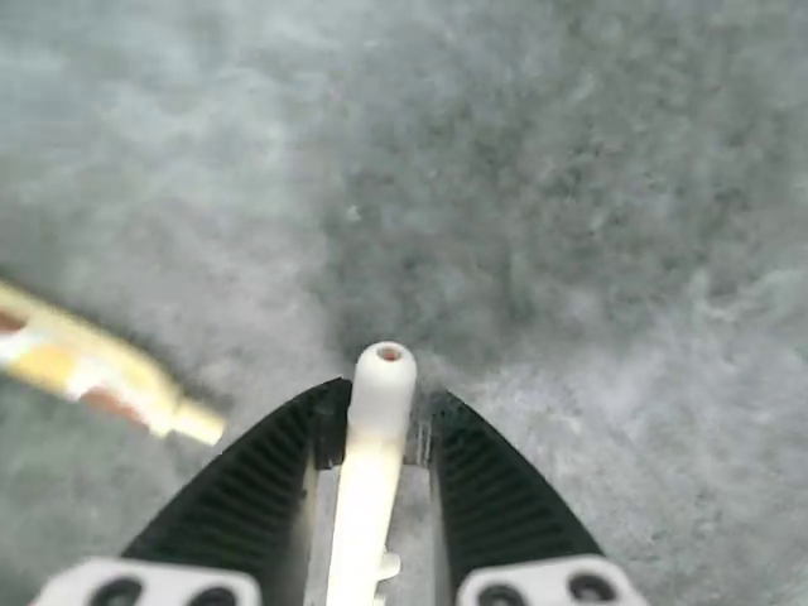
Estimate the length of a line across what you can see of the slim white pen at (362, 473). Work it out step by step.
True span: about 1.3 cm
Edges: (340, 471), (399, 478)
Apparent span = sqrt((399 - 340)^2 + (478 - 471)^2) = 59 px
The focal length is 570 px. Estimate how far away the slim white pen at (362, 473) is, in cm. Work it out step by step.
Distance from the camera = focal length * true span / apparent span = 570 * 1.3 / 59 = 12.6 cm
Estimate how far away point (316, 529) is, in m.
0.151
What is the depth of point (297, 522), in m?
0.091
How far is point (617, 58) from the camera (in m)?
0.103
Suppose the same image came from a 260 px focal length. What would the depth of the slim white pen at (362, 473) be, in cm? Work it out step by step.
Distance from the camera = focal length * true span / apparent span = 260 * 1.3 / 59 = 5.7 cm
